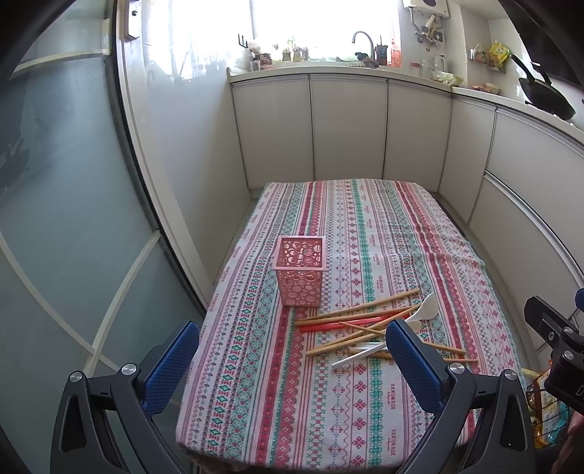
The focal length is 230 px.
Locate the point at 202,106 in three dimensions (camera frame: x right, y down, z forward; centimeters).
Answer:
(-35.4, -58.0, 67.7)

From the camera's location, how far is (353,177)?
121.6 centimetres

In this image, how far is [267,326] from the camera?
36.2cm

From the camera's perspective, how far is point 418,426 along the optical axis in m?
0.210

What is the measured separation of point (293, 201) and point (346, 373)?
1.706ft

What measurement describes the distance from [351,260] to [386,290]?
10.2 cm

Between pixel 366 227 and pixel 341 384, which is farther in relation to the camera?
pixel 366 227

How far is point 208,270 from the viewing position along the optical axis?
2.748 feet

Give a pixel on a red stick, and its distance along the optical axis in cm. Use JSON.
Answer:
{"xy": [335, 325], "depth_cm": 35.3}

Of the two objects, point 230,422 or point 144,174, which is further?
point 144,174

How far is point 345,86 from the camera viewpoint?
34.28 inches

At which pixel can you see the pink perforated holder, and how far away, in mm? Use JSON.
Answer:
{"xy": [302, 270], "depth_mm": 318}

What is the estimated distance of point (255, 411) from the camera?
0.839 feet

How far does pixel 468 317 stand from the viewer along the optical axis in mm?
326

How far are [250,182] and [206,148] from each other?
0.543m

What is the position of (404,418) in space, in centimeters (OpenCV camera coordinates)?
(15.6, 22.9, 22.5)

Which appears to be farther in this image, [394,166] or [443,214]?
[394,166]

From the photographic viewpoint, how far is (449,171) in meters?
1.027

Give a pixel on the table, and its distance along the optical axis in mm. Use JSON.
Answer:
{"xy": [277, 401], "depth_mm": 267}

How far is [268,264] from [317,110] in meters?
0.934
